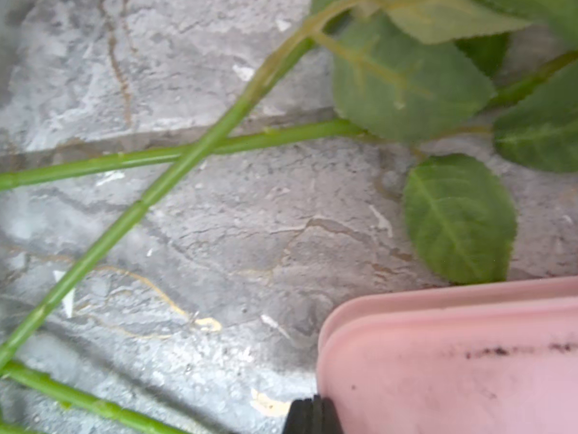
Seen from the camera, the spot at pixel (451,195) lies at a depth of 4.0 inches.
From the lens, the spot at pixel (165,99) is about 4.9 inches away.
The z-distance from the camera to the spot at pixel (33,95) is 5.1 inches.
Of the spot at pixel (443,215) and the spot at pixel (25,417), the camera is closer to the spot at pixel (443,215).
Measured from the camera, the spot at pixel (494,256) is 4.2 inches away.
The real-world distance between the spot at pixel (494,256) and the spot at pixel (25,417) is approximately 8.0 inches.
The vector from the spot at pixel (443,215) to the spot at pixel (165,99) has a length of 4.1 inches.
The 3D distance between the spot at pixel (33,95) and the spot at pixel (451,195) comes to 6.1 inches.
